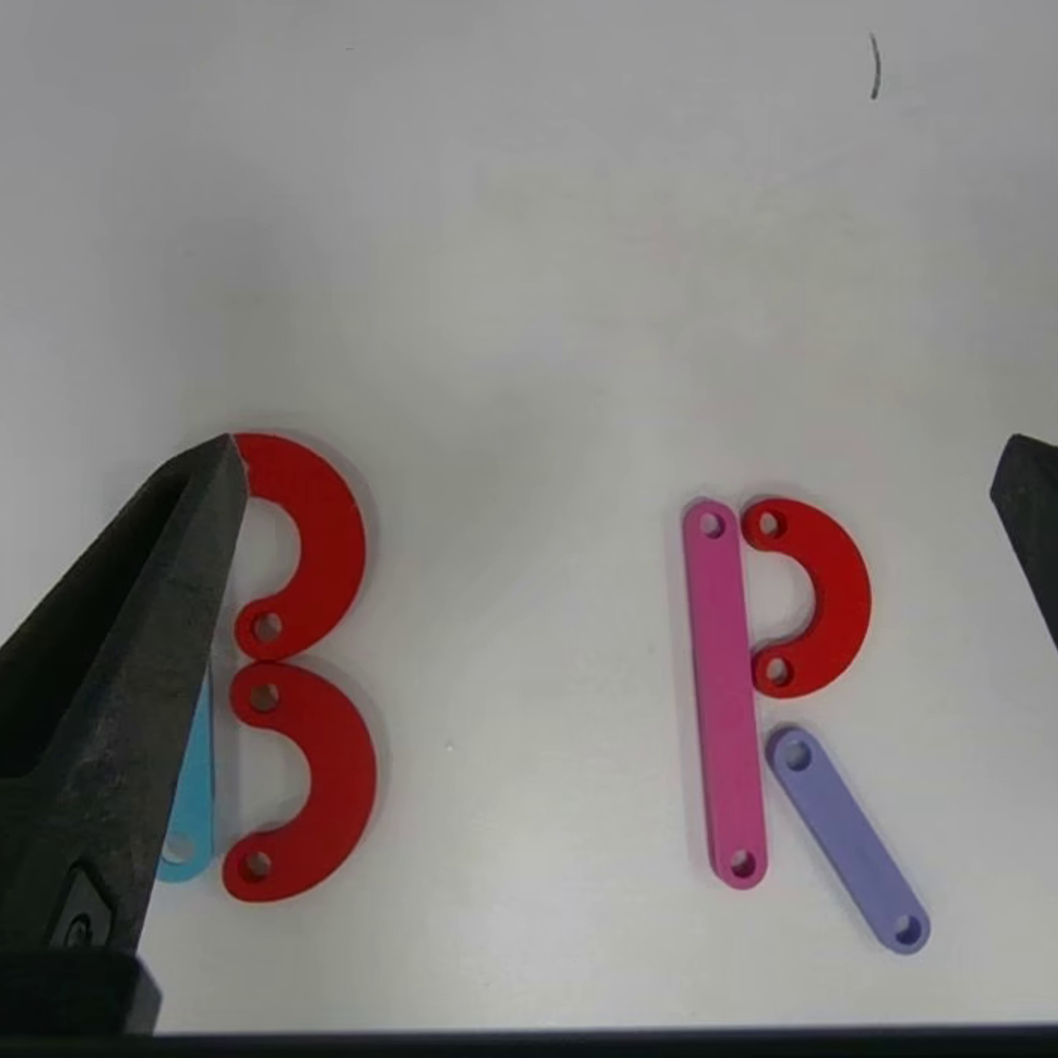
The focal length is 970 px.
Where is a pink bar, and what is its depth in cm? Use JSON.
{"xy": [713, 541], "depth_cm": 33.4}
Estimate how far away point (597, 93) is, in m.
0.353
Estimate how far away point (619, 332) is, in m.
0.343
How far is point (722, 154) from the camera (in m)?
0.358
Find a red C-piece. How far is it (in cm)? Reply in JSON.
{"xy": [792, 529], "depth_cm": 34.2}
